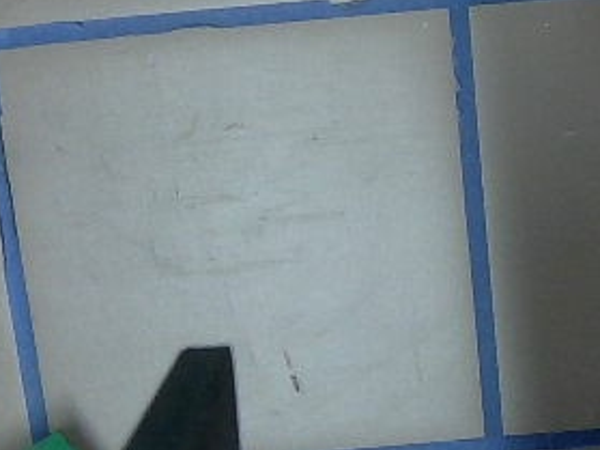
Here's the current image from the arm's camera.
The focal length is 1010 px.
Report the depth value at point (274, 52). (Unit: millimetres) 513 mm
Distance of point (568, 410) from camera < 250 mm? Nope
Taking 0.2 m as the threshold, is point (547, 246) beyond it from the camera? Yep
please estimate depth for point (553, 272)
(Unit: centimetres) 51.9 cm
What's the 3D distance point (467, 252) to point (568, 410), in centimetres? 10.3 cm
